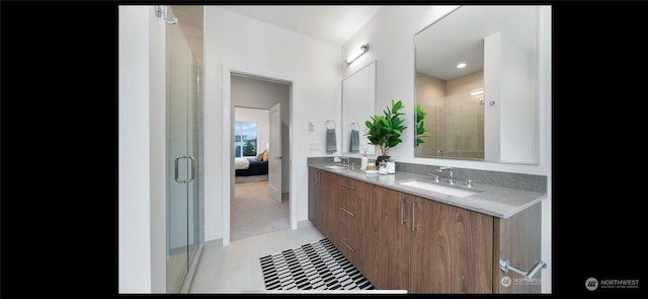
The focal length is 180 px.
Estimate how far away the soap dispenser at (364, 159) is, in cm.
194.0
